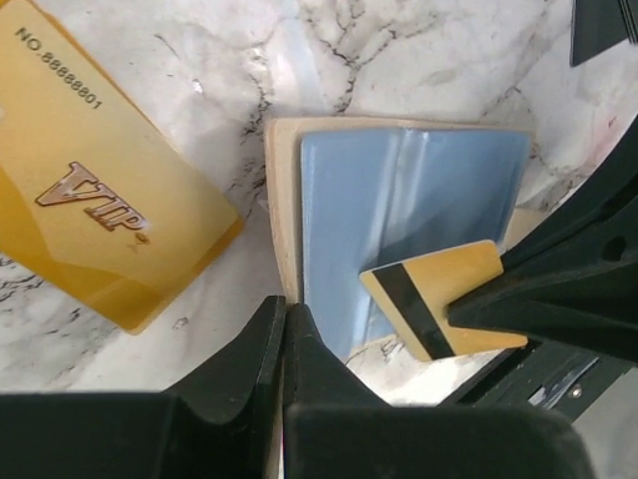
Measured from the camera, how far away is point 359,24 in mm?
169

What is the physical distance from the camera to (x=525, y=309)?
0.20 m

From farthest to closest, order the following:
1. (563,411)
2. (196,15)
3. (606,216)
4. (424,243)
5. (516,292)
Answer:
(563,411), (424,243), (516,292), (606,216), (196,15)

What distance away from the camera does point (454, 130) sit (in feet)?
0.67

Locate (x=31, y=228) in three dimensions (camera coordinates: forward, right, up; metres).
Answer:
(0.133, -0.080, 0.003)

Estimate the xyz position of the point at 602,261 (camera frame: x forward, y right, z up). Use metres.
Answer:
(0.157, 0.090, -0.007)

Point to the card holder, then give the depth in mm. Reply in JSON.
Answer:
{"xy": [401, 211], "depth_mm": 201}

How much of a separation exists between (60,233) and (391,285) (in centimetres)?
12.6

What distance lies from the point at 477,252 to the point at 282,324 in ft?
0.32

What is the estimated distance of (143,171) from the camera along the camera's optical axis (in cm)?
14.4

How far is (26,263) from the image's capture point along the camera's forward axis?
0.14 m

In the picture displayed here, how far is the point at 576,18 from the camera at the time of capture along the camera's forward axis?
228 mm

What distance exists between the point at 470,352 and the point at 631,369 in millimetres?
297

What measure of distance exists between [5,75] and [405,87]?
13.3 cm

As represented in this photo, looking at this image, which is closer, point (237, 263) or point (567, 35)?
point (237, 263)

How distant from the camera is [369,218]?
191 mm

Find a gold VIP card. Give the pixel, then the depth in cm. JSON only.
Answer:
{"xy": [52, 174], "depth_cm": 13.1}

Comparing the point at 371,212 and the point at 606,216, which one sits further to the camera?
the point at 371,212

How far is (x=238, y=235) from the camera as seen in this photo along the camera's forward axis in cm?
17.2
